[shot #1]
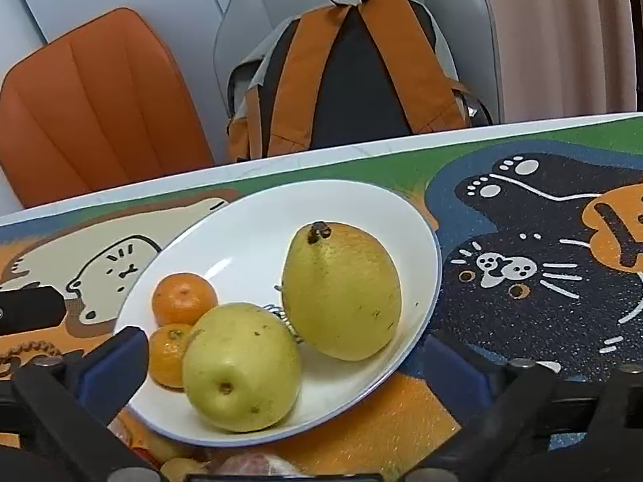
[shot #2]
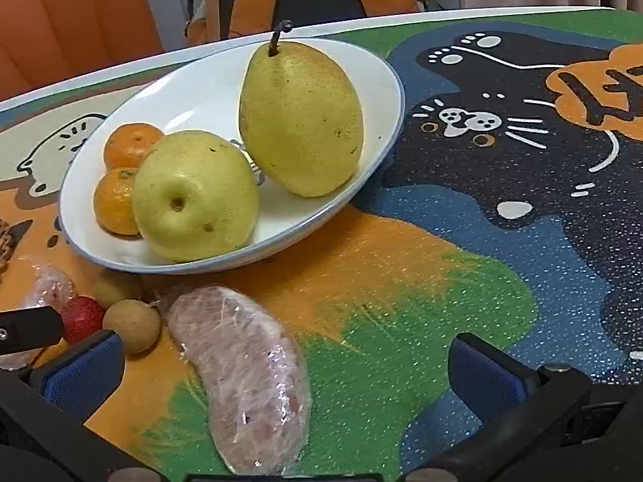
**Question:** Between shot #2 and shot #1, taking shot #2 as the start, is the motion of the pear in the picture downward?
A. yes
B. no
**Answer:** A

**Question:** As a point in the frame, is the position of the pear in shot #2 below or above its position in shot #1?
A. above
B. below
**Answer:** A

